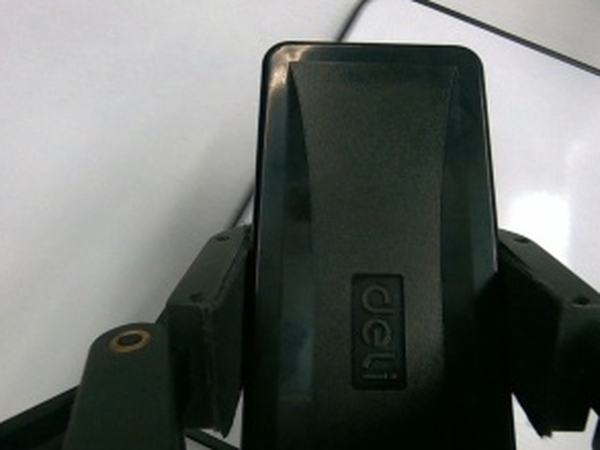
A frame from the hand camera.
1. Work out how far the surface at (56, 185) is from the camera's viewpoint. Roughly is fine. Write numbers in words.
Seven inches.
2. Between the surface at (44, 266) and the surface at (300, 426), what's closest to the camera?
The surface at (300, 426).
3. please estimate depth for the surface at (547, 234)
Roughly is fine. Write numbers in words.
Seven inches.
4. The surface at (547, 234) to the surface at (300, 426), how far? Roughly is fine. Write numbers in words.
Six inches.
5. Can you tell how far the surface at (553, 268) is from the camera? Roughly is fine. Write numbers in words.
Three inches.
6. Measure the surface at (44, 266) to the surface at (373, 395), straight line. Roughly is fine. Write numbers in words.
Five inches.
